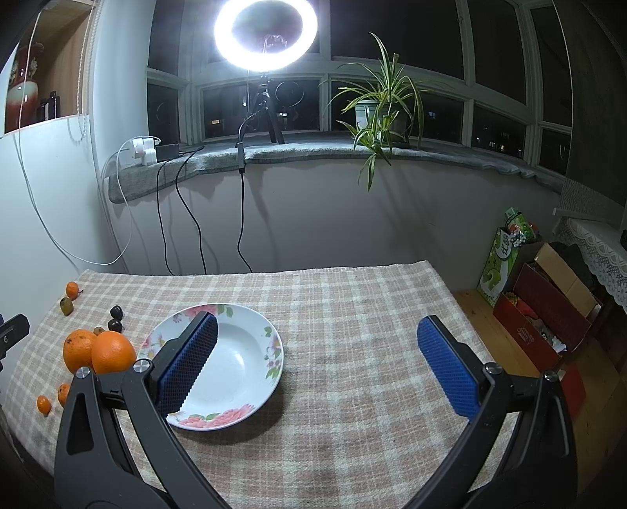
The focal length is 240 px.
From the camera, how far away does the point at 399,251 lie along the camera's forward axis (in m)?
0.633

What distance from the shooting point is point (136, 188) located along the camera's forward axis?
1.588 ft

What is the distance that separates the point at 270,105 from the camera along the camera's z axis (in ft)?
1.679

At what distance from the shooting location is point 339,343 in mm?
288

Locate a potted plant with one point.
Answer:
[376, 106]

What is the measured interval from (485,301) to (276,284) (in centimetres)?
73.2

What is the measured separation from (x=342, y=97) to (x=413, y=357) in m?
1.214

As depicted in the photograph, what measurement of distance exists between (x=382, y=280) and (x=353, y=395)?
0.217m

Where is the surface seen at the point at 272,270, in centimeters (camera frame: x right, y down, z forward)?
(-11.7, 6.1, 63.5)

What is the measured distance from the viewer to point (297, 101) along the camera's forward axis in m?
1.098

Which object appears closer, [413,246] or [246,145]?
[246,145]

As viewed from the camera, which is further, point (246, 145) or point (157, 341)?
point (246, 145)

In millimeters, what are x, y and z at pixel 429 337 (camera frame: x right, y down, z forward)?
(51, 41, 96)

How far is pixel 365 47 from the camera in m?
0.949

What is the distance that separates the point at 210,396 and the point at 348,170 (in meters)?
0.495

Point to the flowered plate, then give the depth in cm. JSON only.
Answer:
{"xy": [270, 364], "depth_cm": 23.0}

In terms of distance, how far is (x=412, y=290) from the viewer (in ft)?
1.217

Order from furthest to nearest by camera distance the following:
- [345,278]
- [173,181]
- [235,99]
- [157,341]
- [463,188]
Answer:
[235,99]
[463,188]
[173,181]
[345,278]
[157,341]

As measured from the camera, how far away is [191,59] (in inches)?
33.92
